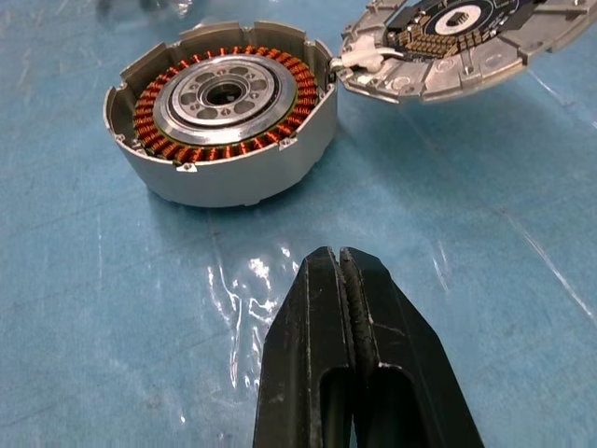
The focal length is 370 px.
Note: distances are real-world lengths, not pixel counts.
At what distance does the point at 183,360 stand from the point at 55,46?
0.249m

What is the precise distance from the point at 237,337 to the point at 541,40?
0.128 meters

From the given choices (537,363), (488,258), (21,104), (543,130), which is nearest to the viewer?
(537,363)

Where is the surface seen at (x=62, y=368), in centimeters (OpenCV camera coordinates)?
(-8.0, 5.0, 12.7)

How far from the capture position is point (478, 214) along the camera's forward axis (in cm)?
14.3

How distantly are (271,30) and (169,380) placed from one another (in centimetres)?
15.3

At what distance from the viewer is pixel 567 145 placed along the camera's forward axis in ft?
0.519

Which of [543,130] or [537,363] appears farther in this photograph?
[543,130]

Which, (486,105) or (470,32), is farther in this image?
(486,105)

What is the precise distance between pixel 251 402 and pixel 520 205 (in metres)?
0.123

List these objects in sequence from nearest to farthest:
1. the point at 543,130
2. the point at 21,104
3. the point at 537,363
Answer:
the point at 537,363 → the point at 543,130 → the point at 21,104

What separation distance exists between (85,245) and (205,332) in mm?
68

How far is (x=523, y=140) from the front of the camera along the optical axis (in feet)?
0.531

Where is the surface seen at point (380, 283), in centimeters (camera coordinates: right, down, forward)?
(1.8, 1.2, 7.5)

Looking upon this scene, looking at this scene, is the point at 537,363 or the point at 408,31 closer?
the point at 537,363

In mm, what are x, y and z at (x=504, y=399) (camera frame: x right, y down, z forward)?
(61, 51, 106)

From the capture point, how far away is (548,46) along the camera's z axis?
101mm

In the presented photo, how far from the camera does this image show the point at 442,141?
0.542 ft

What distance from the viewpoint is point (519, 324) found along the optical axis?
0.118m

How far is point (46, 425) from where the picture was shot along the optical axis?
11.8 centimetres

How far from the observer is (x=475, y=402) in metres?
0.107

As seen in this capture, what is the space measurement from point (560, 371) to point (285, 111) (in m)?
0.125

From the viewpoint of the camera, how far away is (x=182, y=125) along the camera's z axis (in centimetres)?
14.2
